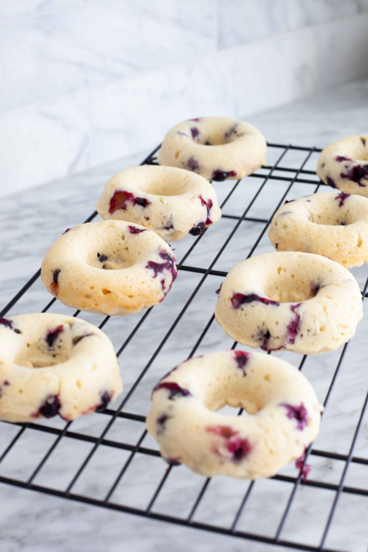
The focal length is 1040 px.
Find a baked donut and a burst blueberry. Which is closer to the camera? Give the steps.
Baked donut: at (240, 433), depth ≈ 46.8 cm
Burst blueberry: at (250, 299), depth ≈ 54.7 cm
Compare the depths: 46.8 < 54.7
Closer: baked donut
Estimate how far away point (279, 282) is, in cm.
57.6
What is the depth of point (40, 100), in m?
0.787
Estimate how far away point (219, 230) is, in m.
0.747
